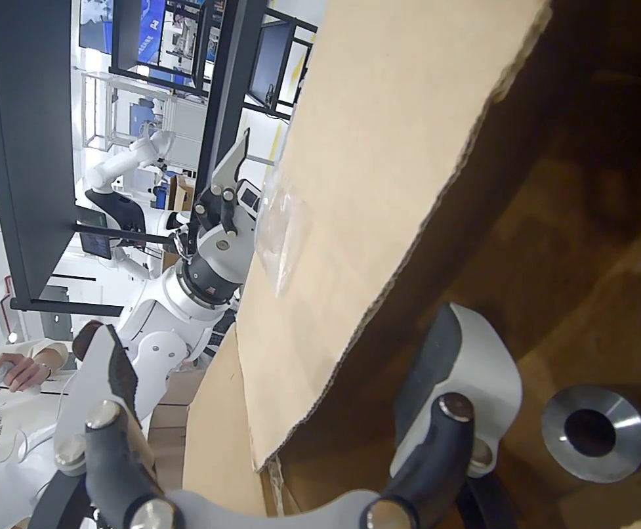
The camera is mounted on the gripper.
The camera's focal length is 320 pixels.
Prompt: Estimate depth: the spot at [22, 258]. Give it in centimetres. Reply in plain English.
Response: Relative to the camera, the spot at [22, 258] sits at a depth of 47.9 cm.

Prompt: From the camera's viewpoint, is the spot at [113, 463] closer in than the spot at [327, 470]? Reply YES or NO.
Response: YES

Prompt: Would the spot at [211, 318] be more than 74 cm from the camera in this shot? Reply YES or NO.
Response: NO

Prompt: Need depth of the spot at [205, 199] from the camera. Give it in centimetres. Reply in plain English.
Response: By my estimate, the spot at [205, 199] is 26.5 cm from the camera.

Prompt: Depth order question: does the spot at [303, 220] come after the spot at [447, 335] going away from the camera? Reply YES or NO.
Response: YES

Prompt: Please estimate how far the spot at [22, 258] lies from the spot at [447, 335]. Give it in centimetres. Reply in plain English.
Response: Measured point to point, the spot at [22, 258] and the spot at [447, 335] are 67.1 cm apart.

